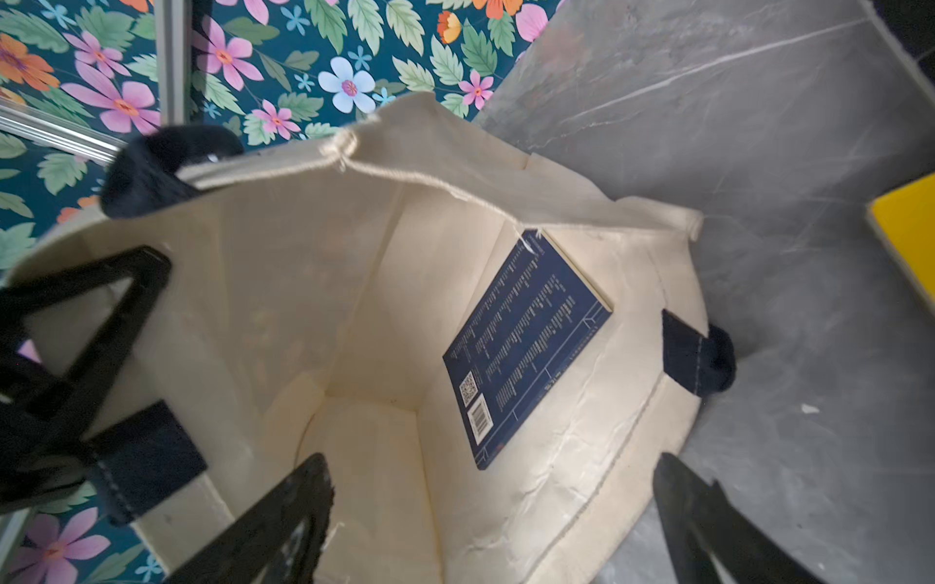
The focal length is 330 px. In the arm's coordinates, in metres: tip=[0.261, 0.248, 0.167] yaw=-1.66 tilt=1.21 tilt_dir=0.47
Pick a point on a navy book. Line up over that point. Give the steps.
Navy book: at (540, 313)
Going straight down, the gripper lands at: (719, 467)
Offset right in the picture ~ -0.095 m
Offset up in the picture ~ 0.106 m
Picture right, in the arm's axes = (cos(yaw), sin(yaw)) = (cos(-1.66), sin(-1.66)) = (-0.089, -0.996)
Picture up, in the arm's axes = (-sin(yaw), cos(yaw)) = (0.996, -0.089)
Move = offset right * picture right + offset up * picture up = -0.095 * (-0.089, -0.996) + 0.106 * (0.996, -0.089) = (0.114, 0.085) m
Target = tip + move = (0.261, 0.248) + (0.114, 0.085) = (0.375, 0.333) m
Distance to move = sqrt(0.114**2 + 0.085**2) = 0.142 m
Lined up already (within 0.02 m)? 0.142 >= 0.02, so no
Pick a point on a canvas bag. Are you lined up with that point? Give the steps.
Canvas bag: at (362, 288)
Going straight down, the gripper lands at: (719, 467)
Offset right in the picture ~ -0.224 m
Offset up in the picture ~ 0.142 m
Picture right, in the arm's axes = (cos(yaw), sin(yaw)) = (cos(-1.66), sin(-1.66)) = (-0.089, -0.996)
Picture up, in the arm's axes = (-sin(yaw), cos(yaw)) = (0.996, -0.089)
Move = offset right * picture right + offset up * picture up = -0.224 * (-0.089, -0.996) + 0.142 * (0.996, -0.089) = (0.161, 0.210) m
Target = tip + move = (0.261, 0.248) + (0.161, 0.210) = (0.422, 0.458) m
Distance to move = sqrt(0.161**2 + 0.210**2) = 0.265 m
Lined up (within 0.02 m)? 0.265 >= 0.02, so no
